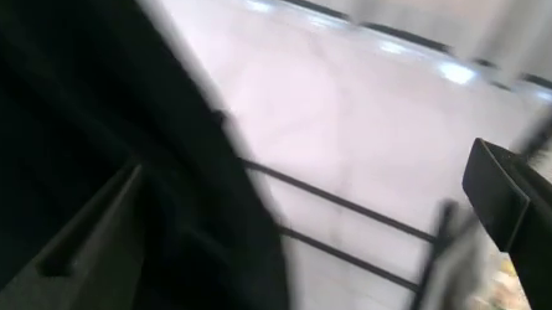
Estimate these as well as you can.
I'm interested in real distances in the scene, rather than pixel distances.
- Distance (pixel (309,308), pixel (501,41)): 1.00 meters
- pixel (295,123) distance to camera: 1.28 meters
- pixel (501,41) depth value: 1.24 meters
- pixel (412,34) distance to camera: 1.43 meters
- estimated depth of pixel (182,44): 1.49 meters
